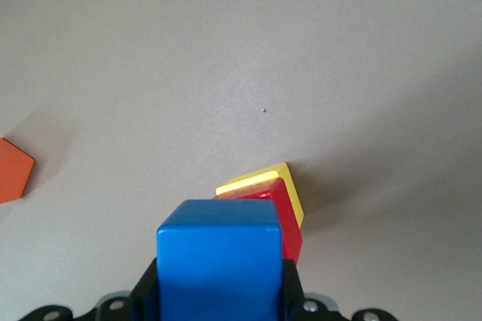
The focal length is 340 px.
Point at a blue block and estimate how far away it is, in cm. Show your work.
Location: (220, 272)
Endpoints: (157, 272), (282, 272)
Size in the image = 282 - 157 = 125 px
Physical size ≈ 4.8 cm
Distance = focal length * physical size / size in the image = 340 * 4.8 / 125 = 13.1 cm
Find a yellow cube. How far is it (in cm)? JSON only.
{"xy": [273, 179], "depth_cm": 23.2}
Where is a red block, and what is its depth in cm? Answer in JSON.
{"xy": [291, 224], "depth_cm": 21.3}
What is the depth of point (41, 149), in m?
0.344
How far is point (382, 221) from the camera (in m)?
0.270
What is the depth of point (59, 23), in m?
0.322
